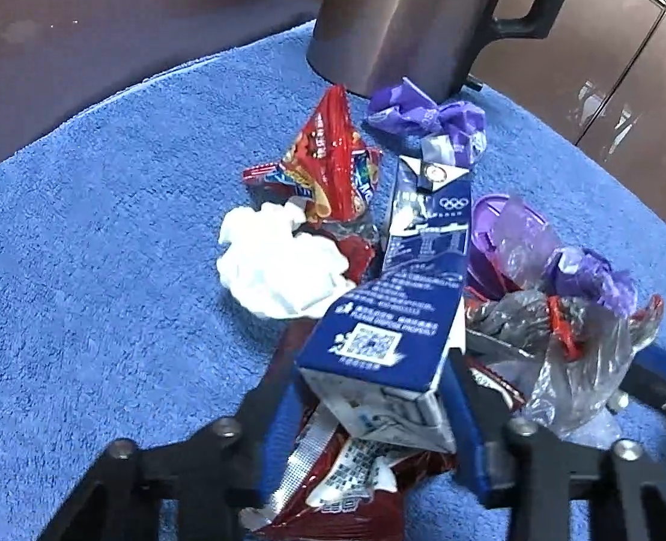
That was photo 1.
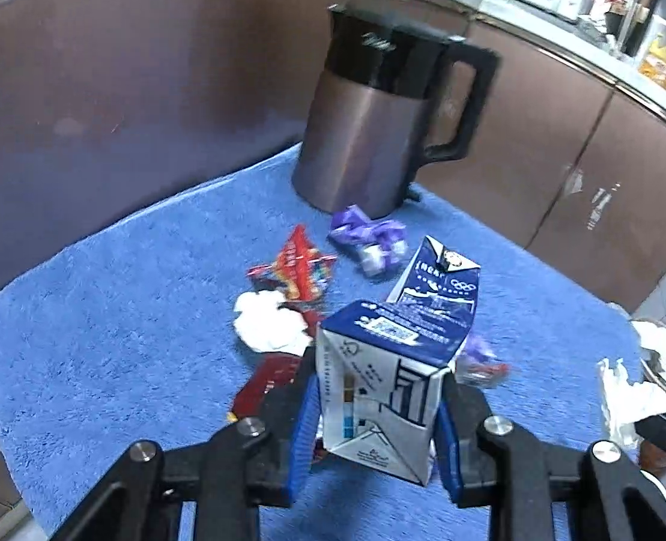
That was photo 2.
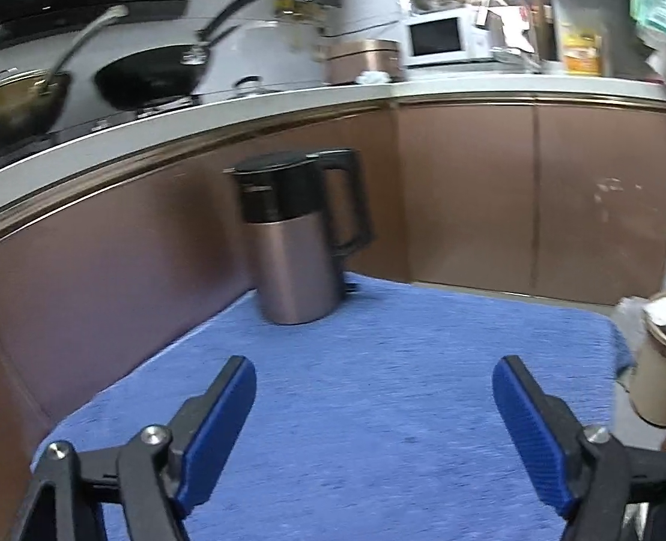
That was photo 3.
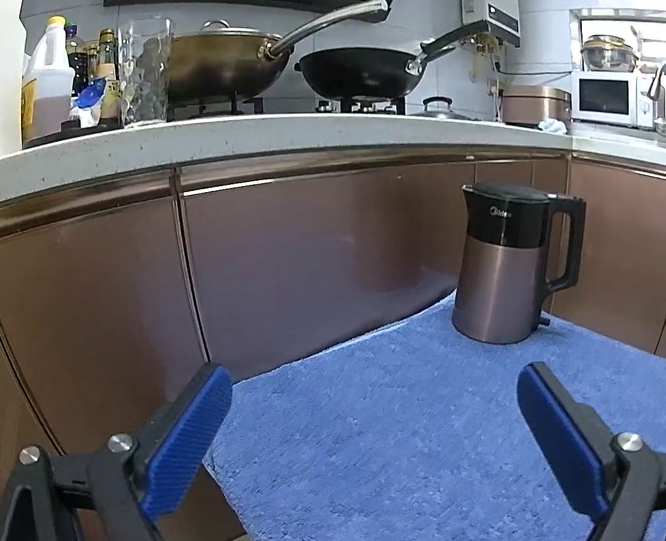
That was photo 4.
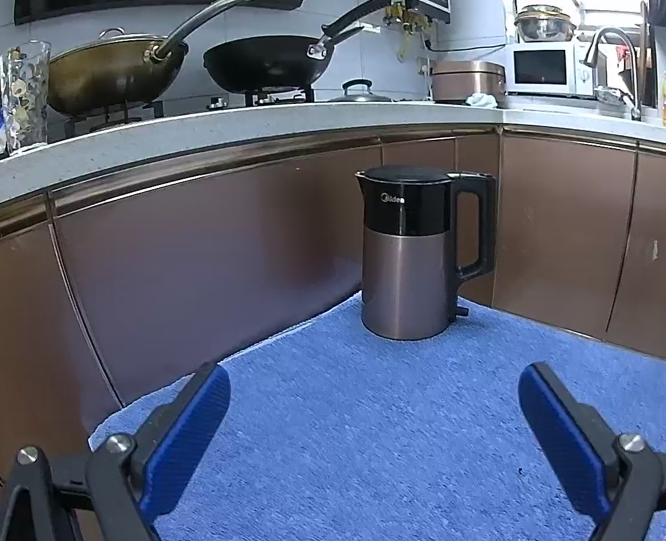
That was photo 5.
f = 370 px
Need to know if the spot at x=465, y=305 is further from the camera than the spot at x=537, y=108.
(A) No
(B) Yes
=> A
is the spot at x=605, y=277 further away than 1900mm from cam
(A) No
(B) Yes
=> A
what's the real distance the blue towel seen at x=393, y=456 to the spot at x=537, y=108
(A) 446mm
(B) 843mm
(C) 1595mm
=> C
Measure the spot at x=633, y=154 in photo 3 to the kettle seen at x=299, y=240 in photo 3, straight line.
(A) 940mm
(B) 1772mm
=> A
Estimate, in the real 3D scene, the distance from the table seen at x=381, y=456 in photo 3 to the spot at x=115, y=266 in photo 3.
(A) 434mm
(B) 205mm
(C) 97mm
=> A
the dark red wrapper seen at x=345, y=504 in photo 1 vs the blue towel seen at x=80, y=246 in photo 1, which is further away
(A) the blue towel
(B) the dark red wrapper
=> A
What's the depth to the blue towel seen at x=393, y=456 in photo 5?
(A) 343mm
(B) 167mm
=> A
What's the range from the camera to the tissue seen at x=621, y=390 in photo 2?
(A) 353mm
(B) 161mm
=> B
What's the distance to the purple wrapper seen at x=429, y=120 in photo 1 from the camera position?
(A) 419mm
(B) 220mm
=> B
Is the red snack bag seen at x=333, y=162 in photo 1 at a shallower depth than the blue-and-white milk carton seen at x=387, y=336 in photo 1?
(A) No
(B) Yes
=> A
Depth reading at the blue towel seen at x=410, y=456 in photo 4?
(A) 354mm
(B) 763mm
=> A
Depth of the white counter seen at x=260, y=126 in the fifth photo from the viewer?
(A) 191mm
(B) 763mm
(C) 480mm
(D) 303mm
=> C
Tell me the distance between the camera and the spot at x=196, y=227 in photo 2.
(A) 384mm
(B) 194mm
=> A
